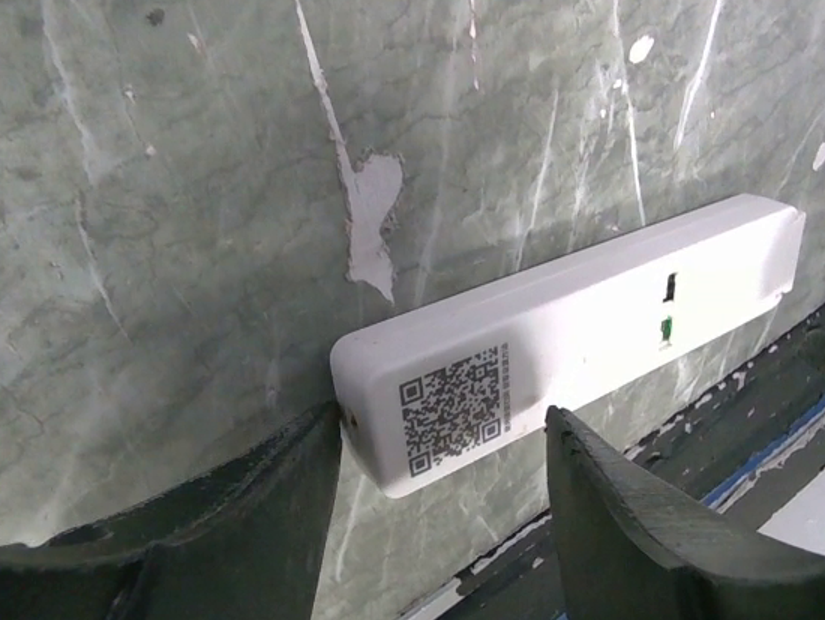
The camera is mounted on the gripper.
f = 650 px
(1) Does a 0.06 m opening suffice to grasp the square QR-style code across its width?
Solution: Yes.
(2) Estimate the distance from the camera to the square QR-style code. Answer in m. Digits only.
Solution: 0.143
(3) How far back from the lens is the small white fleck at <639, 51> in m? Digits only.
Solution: 0.163
